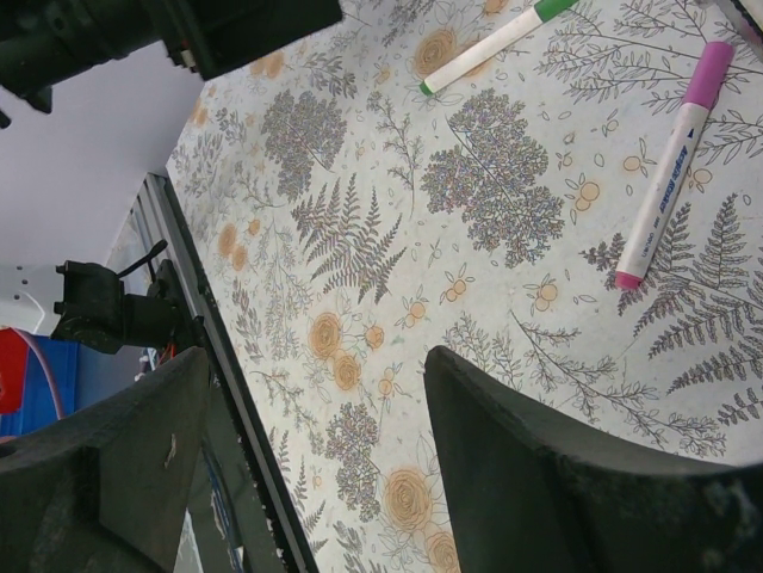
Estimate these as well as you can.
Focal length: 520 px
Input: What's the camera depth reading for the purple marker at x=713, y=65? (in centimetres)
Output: 24.3 cm
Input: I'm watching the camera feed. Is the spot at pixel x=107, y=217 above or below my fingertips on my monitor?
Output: above
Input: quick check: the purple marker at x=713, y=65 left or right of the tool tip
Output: right
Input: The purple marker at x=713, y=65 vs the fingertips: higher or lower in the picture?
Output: higher
